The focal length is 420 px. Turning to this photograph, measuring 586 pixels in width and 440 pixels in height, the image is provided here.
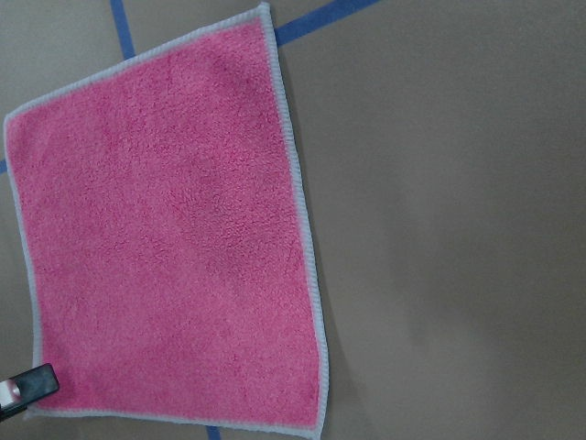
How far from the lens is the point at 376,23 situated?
0.703ft

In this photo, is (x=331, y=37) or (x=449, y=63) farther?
(x=331, y=37)

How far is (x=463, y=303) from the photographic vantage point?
0.209m

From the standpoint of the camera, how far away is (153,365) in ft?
0.963

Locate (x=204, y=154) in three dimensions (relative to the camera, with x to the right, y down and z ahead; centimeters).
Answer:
(-5.5, -4.0, 26.2)

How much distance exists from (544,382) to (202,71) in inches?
9.77

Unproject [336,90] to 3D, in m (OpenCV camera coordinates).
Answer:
(0.023, -0.069, 0.226)

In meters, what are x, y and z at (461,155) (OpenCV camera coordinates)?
(0.081, -0.030, 0.203)

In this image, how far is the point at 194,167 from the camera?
26.7 centimetres

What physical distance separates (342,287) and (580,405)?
121 mm

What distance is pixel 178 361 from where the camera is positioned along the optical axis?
284 millimetres

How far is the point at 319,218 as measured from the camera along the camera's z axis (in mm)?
237

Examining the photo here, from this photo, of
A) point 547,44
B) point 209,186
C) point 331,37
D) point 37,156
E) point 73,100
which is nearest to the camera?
point 547,44

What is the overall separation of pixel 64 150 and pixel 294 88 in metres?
0.190

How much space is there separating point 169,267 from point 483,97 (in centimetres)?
21.0

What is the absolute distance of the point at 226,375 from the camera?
268 millimetres

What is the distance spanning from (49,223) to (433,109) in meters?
0.291

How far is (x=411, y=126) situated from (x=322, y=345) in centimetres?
12.7

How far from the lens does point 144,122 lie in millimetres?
281

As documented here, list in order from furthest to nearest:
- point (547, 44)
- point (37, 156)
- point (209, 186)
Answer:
point (37, 156) > point (209, 186) > point (547, 44)

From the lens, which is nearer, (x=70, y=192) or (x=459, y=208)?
(x=459, y=208)

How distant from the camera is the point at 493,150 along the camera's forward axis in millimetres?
197

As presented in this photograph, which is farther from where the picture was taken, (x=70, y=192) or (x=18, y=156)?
(x=18, y=156)
